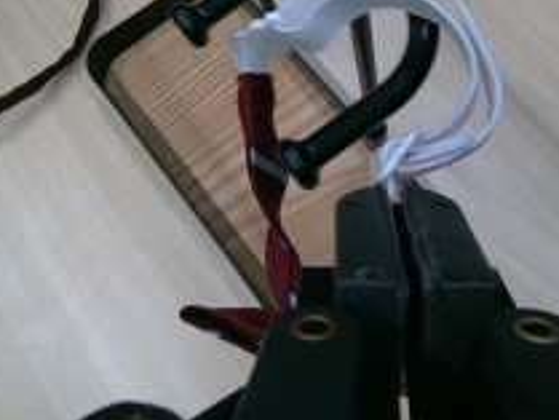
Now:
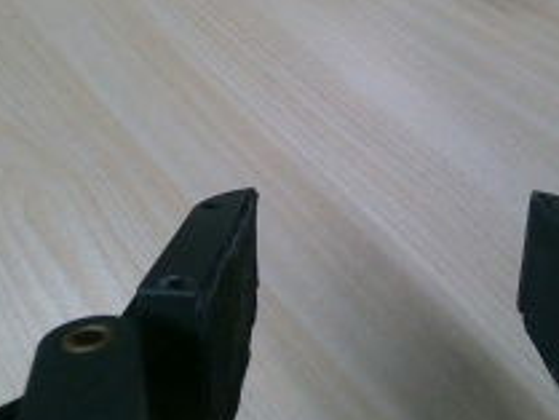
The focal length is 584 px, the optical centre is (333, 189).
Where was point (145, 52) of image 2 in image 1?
[85, 377]
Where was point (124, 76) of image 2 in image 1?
[70, 394]
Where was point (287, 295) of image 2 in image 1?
out of view
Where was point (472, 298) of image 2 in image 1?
out of view
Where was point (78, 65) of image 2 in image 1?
[41, 377]
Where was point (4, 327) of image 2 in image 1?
out of view
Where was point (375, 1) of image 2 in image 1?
[230, 373]
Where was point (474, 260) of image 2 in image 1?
out of view
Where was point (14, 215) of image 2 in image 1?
out of view
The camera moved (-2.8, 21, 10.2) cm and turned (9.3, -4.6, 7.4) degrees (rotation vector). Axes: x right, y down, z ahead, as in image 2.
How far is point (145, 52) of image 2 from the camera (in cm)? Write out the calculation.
Same point in image 1: (85, 377)
Lens distortion: small
Without the rotation = (85, 377) rotated by (-9.3, 4.6, -7.4) degrees = (156, 510)
Parallax in y = 510 - 52 = 458 px
Pixels from centre = 510 - 189 = 321 px
Depth = (focal length * move down - pixels from centre * move ahead) / parallax = (584 * 21 - 321 * 10.2) / 458 = (12264 - 3274.2) / 458 = 8989.8 / 458 = 19.6 cm
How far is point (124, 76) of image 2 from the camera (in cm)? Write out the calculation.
Same point in image 1: (70, 394)
Lens distortion: small
Without the rotation = (70, 394) rotated by (-9.3, 4.6, -7.4) degrees = (142, 531)
Parallax in y = 531 - 76 = 455 px
Pixels from centre = 531 - 189 = 342 px
Depth = (focal length * move down - pixels from centre * move ahead) / parallax = (584 * 21 - 342 * 10.2) / 455 = (12264 - 3488.4) / 455 = 8775.6 / 455 = 19.3 cm
